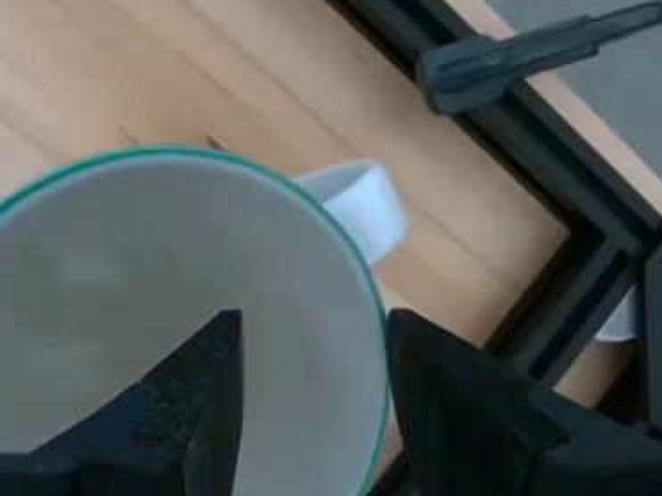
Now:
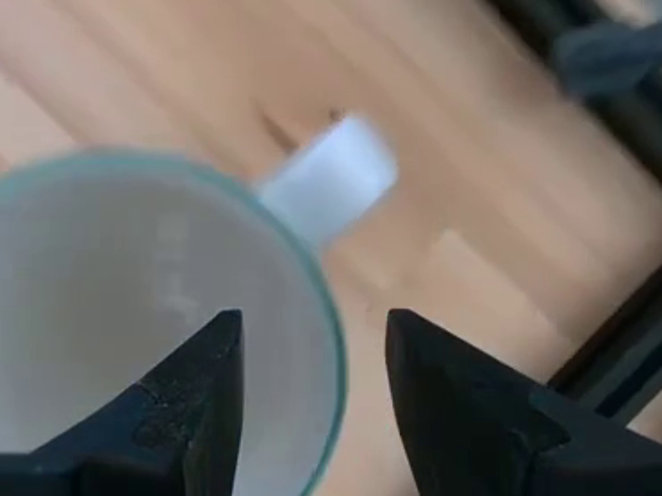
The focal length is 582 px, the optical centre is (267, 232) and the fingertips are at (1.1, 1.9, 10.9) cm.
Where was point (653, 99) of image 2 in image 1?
[517, 109]
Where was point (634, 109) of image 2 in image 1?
[500, 120]
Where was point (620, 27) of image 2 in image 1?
[481, 42]
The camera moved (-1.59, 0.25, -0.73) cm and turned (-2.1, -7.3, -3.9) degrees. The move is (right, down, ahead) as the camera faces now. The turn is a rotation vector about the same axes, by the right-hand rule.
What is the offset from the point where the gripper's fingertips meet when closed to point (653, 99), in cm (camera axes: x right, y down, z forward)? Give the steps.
Same point in image 1: (517, 109)
Lens distortion: small, but there's too little parallax to triangulate reliably
Depth ~ 19.9 cm
Right of the camera ~ 13.4 cm
Down from the camera ~ -4.6 cm
Offset = (right, down, depth) - fingertips = (13.4, -4.6, 19.9) - (1.1, 1.9, 10.9) = (12.3, -6.5, 9.0) cm
Would closing now pinch that exact spot? no
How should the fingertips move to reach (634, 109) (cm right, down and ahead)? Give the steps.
Same point in image 1: (500, 120)
Lens distortion: small, but there's too little parallax to triangulate reliably
Depth ~ 20.2 cm
Right of the camera ~ 12.9 cm
Down from the camera ~ -4.3 cm
Offset = (right, down, depth) - fingertips = (12.9, -4.3, 20.2) - (1.1, 1.9, 10.9) = (11.8, -6.2, 9.3) cm
Would closing now pinch that exact spot? no
